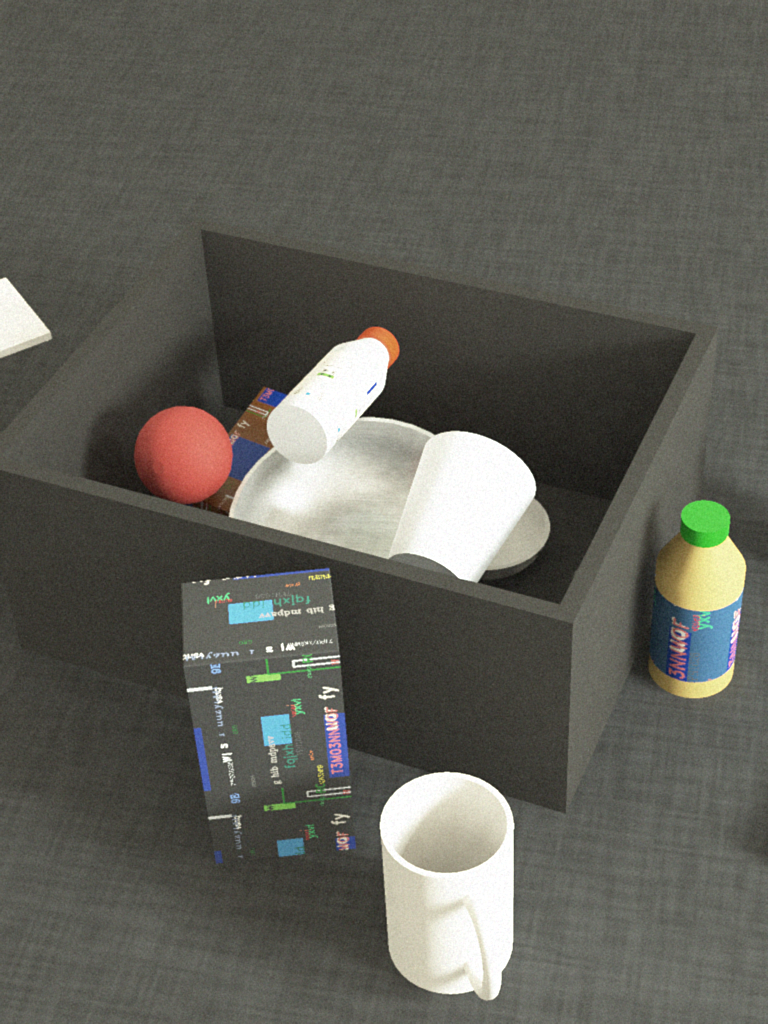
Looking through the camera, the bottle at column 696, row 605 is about 1.170 metres away.
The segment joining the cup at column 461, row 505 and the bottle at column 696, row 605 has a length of 0.168 metres.
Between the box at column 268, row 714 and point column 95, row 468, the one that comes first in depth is the box at column 268, row 714.
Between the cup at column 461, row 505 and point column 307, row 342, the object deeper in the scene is point column 307, row 342.
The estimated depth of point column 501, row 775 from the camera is 1.161 metres.
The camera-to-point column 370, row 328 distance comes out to 1.307 metres.
